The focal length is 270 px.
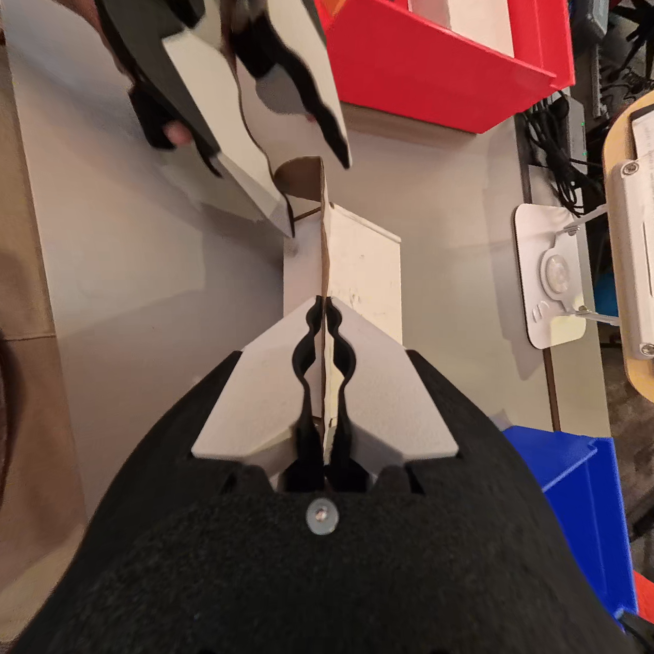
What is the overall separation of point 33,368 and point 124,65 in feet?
0.792

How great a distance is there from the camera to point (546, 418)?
0.433 m

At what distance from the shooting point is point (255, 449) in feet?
0.211

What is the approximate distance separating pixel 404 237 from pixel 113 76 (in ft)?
0.976

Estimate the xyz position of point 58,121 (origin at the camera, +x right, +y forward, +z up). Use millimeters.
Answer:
(-195, 199, 149)

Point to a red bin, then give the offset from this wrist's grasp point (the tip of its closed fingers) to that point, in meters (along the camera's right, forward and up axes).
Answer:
(424,71), offset (0.094, 0.108, 0.227)

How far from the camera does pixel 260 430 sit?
0.069 meters

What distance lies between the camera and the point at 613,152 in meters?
0.303

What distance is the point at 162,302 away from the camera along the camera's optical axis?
0.223 metres

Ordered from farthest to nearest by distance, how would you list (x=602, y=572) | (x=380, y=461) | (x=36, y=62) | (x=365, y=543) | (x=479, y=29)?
1. (x=602, y=572)
2. (x=479, y=29)
3. (x=36, y=62)
4. (x=380, y=461)
5. (x=365, y=543)

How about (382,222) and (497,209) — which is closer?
(382,222)

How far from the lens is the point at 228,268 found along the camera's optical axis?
24.5 cm

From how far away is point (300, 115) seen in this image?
0.279m

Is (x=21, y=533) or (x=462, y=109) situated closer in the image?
(x=21, y=533)

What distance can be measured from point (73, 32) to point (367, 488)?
436 mm

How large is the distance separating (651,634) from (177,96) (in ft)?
11.647

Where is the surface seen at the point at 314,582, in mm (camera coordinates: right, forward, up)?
(-2, 42, -39)

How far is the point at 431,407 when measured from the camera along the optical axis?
75 millimetres
